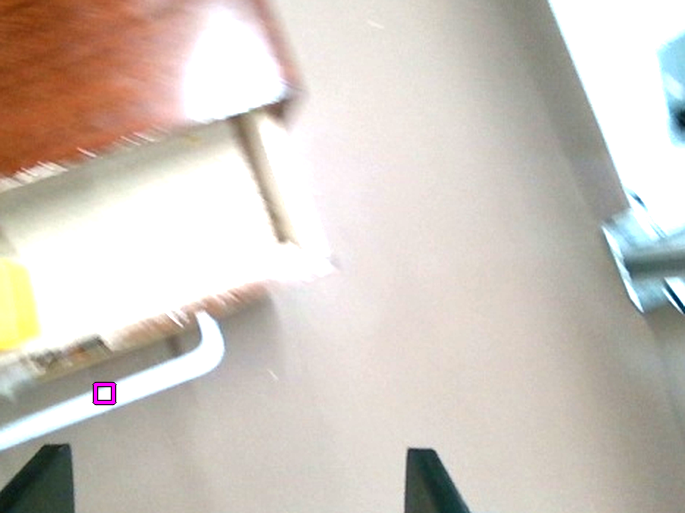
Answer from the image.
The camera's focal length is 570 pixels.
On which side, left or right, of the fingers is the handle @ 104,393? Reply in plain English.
Looks like left.
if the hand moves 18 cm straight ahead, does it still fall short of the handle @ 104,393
yes
